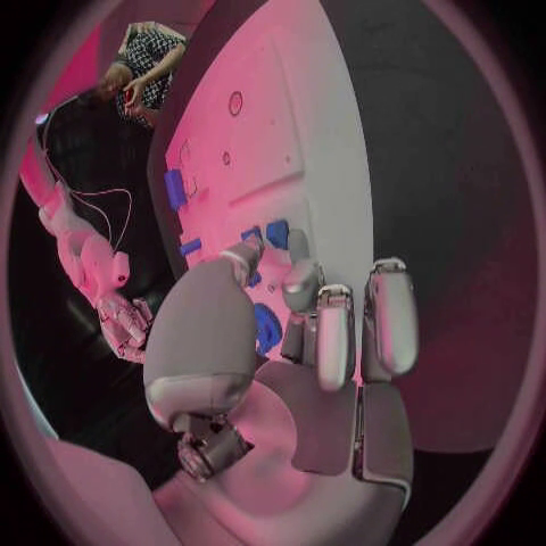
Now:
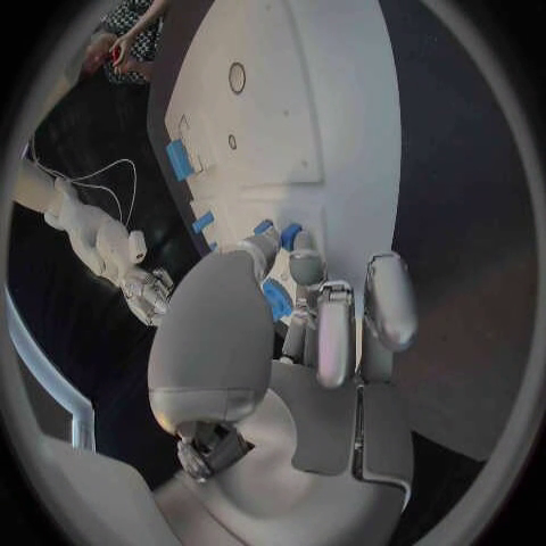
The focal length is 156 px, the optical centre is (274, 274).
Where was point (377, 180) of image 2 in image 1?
[347, 157]
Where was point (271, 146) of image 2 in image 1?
[259, 152]
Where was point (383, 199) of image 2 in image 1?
[356, 172]
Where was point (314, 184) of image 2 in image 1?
[296, 178]
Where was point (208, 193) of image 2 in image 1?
[198, 219]
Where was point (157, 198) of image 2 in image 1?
[147, 238]
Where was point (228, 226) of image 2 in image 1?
[214, 251]
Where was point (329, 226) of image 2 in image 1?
[312, 214]
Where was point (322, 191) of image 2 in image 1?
[303, 182]
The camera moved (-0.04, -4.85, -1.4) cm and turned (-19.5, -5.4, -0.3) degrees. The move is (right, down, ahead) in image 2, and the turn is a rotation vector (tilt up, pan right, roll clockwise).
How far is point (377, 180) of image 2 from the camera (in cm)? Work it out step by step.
Match in image 1: (347, 157)
Lens distortion: too large to triangulate
Estimated depth ≈ 7.4 cm
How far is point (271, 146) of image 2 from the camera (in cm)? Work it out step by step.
Match in image 1: (259, 152)
Lens distortion: too large to triangulate
Estimated depth ≈ 10.5 cm
